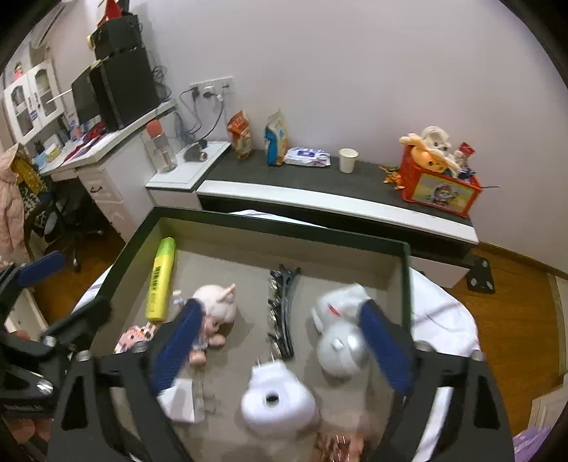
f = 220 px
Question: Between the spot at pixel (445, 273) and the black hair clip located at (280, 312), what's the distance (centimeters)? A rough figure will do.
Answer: Roughly 93 centimeters.

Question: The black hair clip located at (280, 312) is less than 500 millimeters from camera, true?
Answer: Yes.

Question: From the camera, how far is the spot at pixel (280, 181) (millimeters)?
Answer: Roughly 844 millimeters.

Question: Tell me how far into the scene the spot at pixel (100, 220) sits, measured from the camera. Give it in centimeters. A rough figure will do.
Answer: Roughly 132 centimeters.

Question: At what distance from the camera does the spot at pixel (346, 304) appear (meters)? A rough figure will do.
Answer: Roughly 0.15 meters.

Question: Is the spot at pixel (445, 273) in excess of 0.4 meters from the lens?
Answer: Yes.

